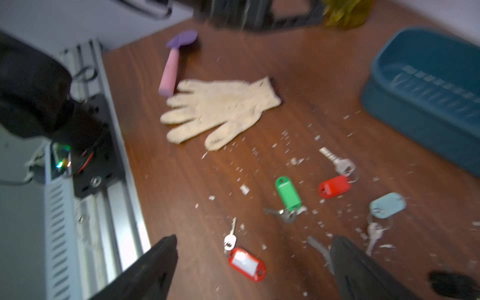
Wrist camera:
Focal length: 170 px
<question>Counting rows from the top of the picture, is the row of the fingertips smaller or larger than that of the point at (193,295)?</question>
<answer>Smaller</answer>
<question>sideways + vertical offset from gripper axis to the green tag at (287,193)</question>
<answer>Right 5.8 centimetres, then down 7.3 centimetres</answer>
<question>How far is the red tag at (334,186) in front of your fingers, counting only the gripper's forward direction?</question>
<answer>~13.0 centimetres</answer>
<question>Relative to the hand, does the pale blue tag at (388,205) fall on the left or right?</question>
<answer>Right</answer>
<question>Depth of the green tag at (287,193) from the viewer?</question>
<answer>~24.3 centimetres</answer>
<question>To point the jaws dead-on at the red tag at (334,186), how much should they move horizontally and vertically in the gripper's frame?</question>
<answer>Right 12.3 centimetres, then down 6.2 centimetres</answer>
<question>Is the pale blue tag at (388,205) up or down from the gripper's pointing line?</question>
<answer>Down</answer>
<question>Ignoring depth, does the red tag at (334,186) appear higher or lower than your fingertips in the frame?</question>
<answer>Higher</answer>
